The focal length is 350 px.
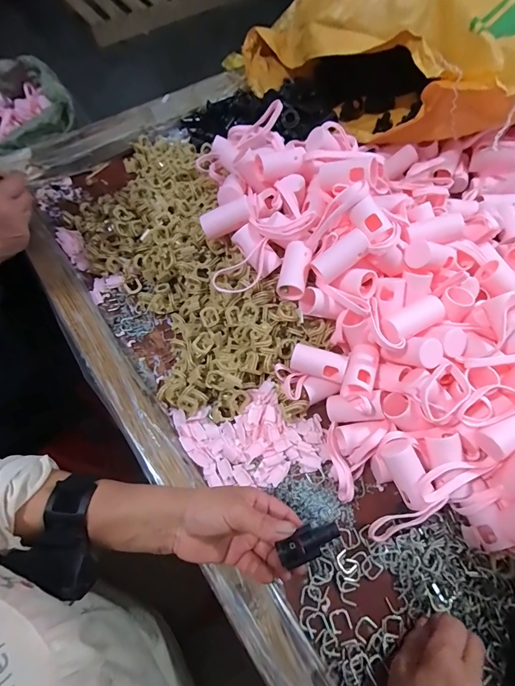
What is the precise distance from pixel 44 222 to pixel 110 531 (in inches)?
19.54

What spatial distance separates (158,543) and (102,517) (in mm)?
52

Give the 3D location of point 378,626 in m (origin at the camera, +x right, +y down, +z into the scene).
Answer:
(0.113, 0.266, 0.323)

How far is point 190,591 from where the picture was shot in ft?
1.616

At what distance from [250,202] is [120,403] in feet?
0.952

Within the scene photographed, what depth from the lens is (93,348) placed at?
440 mm

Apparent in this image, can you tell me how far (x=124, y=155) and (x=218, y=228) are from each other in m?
0.327

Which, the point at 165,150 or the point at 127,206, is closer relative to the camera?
the point at 127,206

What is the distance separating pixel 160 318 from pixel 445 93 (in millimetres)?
480

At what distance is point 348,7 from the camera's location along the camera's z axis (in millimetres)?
508

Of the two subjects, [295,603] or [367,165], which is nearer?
[295,603]

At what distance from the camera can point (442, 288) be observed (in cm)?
39.6

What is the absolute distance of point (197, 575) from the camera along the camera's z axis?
1.642ft

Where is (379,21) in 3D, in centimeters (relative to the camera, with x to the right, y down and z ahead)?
(17.4, -45.7, 50.4)

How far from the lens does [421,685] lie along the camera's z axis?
258 mm

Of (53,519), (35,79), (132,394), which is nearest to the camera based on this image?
(53,519)

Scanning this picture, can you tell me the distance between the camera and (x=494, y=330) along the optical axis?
0.378m

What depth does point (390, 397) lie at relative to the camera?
0.378 meters

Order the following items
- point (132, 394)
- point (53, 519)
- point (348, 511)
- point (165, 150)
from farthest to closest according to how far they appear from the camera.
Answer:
point (165, 150) > point (132, 394) > point (348, 511) > point (53, 519)

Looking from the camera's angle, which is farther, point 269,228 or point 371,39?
point 371,39

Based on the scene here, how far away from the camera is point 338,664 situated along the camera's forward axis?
12.17 inches

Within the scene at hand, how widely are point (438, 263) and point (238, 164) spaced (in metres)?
0.270

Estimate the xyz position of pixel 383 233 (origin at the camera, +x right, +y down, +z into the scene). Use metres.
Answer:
(0.134, -0.116, 0.372)
